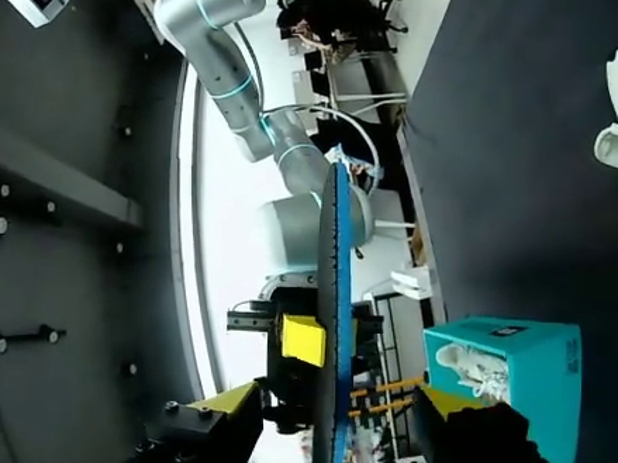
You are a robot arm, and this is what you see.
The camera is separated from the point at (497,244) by 495 mm.
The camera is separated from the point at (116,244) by 2852 mm.
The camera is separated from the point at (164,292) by 2906 mm.
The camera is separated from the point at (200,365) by 2678 mm.
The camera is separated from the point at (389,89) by 3298 mm.
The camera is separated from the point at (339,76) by 3735 mm.
